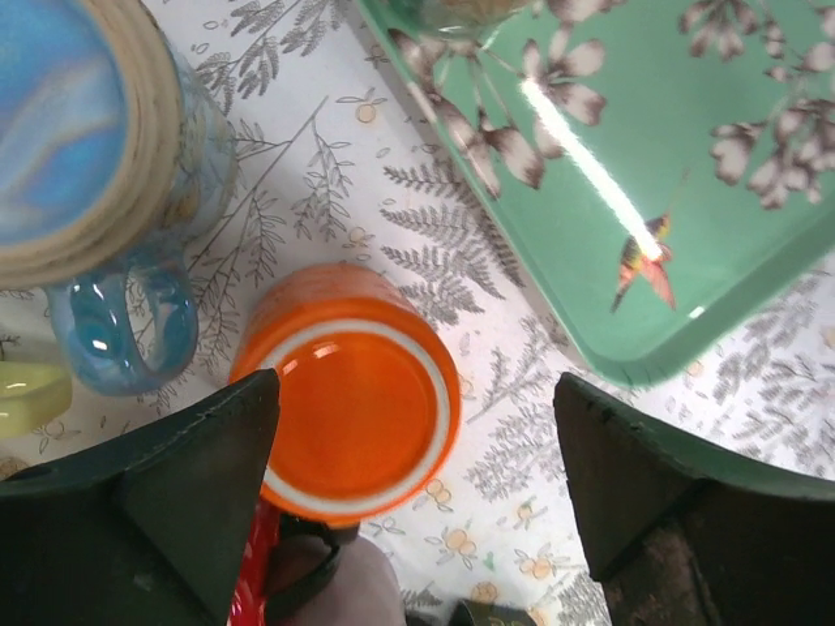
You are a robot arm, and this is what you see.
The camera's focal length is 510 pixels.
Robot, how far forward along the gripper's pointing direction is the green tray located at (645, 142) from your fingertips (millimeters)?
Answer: 157 mm
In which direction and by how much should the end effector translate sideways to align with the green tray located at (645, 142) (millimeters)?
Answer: right 118 mm
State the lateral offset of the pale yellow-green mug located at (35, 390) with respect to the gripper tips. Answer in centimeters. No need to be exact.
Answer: left 14 cm
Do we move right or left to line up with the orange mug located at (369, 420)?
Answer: left
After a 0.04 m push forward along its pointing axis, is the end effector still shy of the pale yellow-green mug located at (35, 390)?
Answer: no
